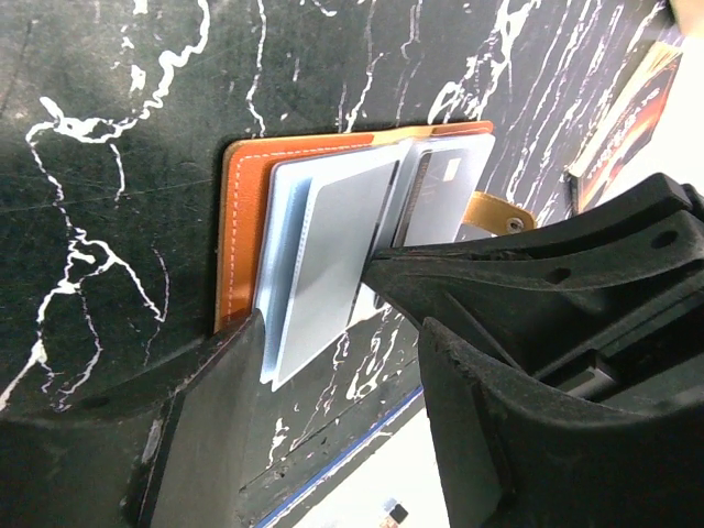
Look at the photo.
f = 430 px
What is the depth value of the dark lettered book near [631, 99] in inches? No need to be exact. 16 inches.
Is the dark lettered book near [631, 99] left or right of the gripper, and by how much in inches? No need to be exact. Right 11 inches.
